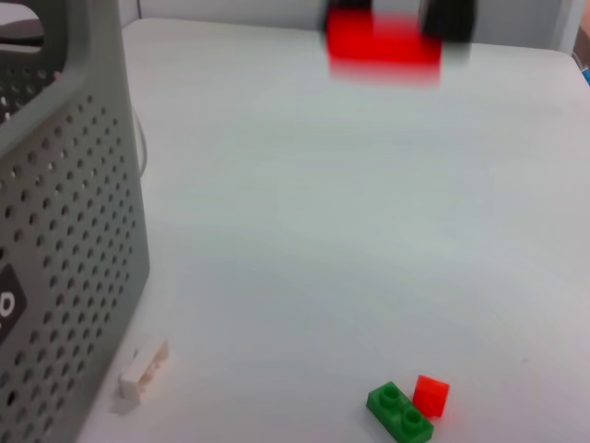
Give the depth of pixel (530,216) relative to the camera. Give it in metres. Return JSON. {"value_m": 0.430}
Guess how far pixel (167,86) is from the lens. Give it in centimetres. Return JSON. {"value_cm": 61.9}
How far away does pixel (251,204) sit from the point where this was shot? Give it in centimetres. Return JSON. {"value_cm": 43.7}
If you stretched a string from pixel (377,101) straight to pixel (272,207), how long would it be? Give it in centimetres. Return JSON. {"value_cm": 22.6}
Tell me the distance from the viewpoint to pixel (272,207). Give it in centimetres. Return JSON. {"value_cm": 43.4}
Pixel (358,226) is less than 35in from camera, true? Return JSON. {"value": true}
